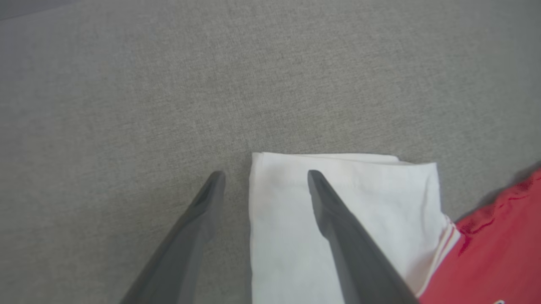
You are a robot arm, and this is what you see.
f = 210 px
1. i need the depth for the spot at [228, 237]
[m] Round it. Just the number.
0.12
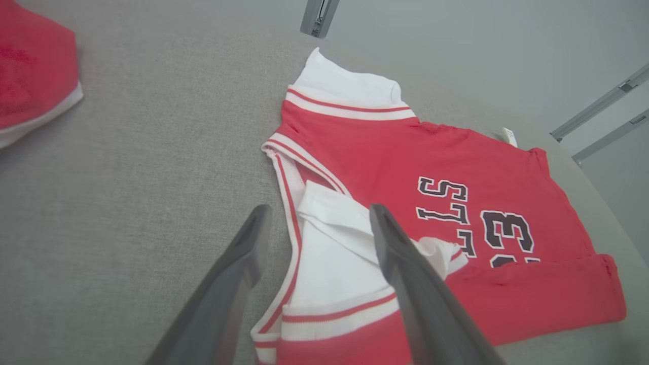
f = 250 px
2. i need the depth for the spot at [224, 307]
[m] Round it. Just the number.
0.06
